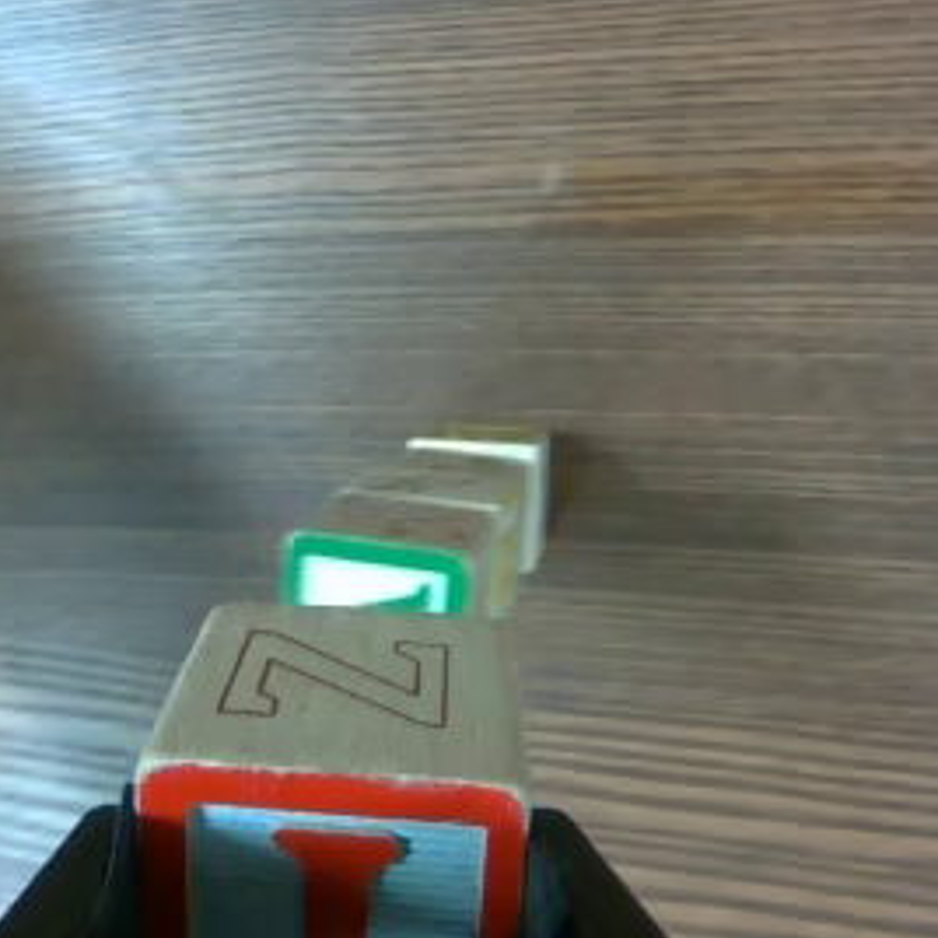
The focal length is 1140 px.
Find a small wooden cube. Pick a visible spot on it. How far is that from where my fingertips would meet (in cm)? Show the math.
Where the fingertips would meet: at (337, 865), depth ~ 9.5 cm
Small wooden cube: at (330, 785), depth ~ 8.6 cm
Ahead = object depth - fingertip depth = 8.6 - 9.5 = -0.9 cm
Right of the fingertips ~ 0.0 cm
Down from the fingertips ~ -0.9 cm
Total distance = sqrt(ahead**2 + right**2 + down**2) = sqrt((-0.9)**2 + 0.0**2 + (-0.9)**2) = 1.3 cm
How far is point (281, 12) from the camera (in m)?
0.288
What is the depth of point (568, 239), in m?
0.277
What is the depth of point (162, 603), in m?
0.323
